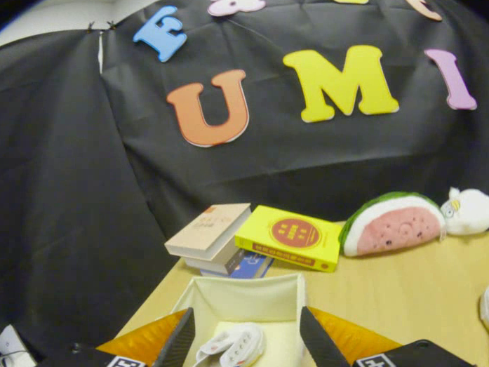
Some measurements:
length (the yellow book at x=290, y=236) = 10.4in
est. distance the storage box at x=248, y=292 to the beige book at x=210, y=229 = 13.1in
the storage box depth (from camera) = 13.6in
